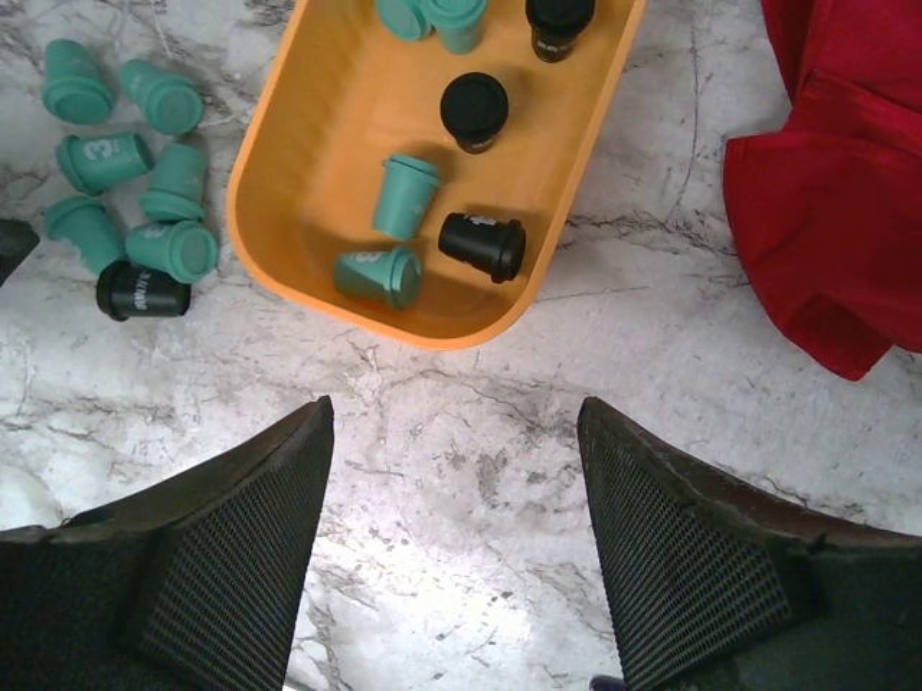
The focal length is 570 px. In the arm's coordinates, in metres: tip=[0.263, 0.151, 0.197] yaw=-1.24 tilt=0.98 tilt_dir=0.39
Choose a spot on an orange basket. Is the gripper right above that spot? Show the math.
Orange basket: at (350, 100)
Where the gripper would land: (484, 409)
Gap right in the image: about -0.079 m
Gap up in the image: about 0.187 m
Image right, in the arm's axes = (cos(yaw), sin(yaw)) = (cos(-1.24), sin(-1.24)) = (0.325, -0.946)
Image up, in the arm's axes = (-sin(yaw), cos(yaw)) = (0.946, 0.325)
Move = gap right * image right + gap up * image up = -0.079 * (0.325, -0.946) + 0.187 * (0.946, 0.325) = (0.151, 0.136) m
New position = tip + move = (0.263, 0.151) + (0.151, 0.136) = (0.414, 0.287) m
Length of the move = sqrt(0.151^2 + 0.136^2) = 0.203 m
Lined up (within 0.02 m)? 0.203 >= 0.02, so no
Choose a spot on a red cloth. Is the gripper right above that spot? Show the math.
Red cloth: at (824, 193)
Where the gripper would land: (484, 409)
Gap right in the image: about 0.183 m
Gap up in the image: about 0.113 m
Image right, in the arm's axes = (cos(yaw), sin(yaw)) = (cos(-1.24), sin(-1.24)) = (0.325, -0.946)
Image up, in the arm's axes = (-sin(yaw), cos(yaw)) = (0.946, 0.325)
Move = gap right * image right + gap up * image up = 0.183 * (0.325, -0.946) + 0.113 * (0.946, 0.325) = (0.166, -0.136) m
New position = tip + move = (0.263, 0.151) + (0.166, -0.136) = (0.429, 0.015) m
Length of the move = sqrt(0.166^2 + (-0.136)^2) = 0.215 m
Lined up (within 0.02 m)? 0.215 >= 0.02, so no
